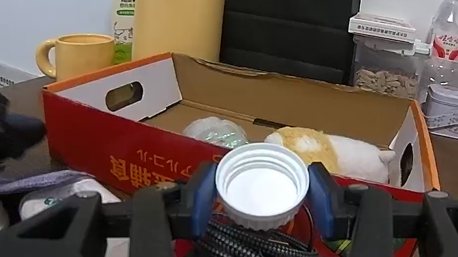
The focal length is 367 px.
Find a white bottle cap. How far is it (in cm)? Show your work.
Position in the image: (262, 183)
Edge pixels: (262, 142), (262, 230)
Apparent span = 230 - 142 = 88 px
True span ≈ 3.3 cm
Distance from the camera = focal length * true span / apparent span = 367 * 3.3 / 88 = 13.8 cm
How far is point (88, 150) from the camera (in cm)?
27.7
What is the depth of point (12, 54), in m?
1.060
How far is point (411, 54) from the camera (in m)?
0.491
